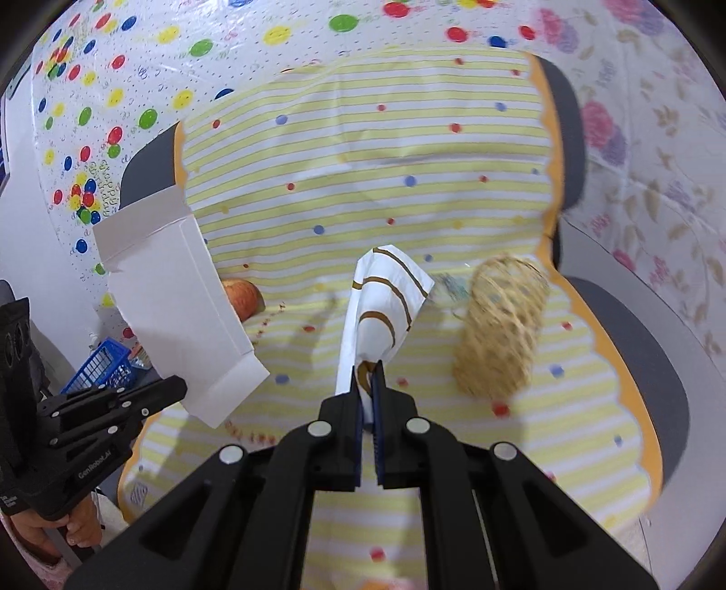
<question>Work out whether the point at (374, 80) or the napkin at (385, 308) is the more distant one.</question>
<answer>As for the point at (374, 80) and the napkin at (385, 308), the farther away is the point at (374, 80).</answer>
<question>Can you tell me which is farther away, the point at (511, 93) or the point at (393, 419)?</question>
<answer>Depth comparison of the point at (511, 93) and the point at (393, 419): the farther is the point at (511, 93).</answer>
<question>How far would I have to move to get from the napkin at (385, 308) to the point at (374, 80) in a straight line?</question>
<answer>The napkin at (385, 308) and the point at (374, 80) sit about 33.2 cm from each other.</answer>
<question>Where along the depth axis is the point at (244, 360), counting from the camera?</question>
<answer>In this image, the depth of the point at (244, 360) is roughly 21.0 cm.</answer>
<question>How long would a straight line from the point at (511, 93) to the point at (393, 419) be?</question>
<answer>The real-world distance between the point at (511, 93) and the point at (393, 419) is approximately 41.6 cm.</answer>
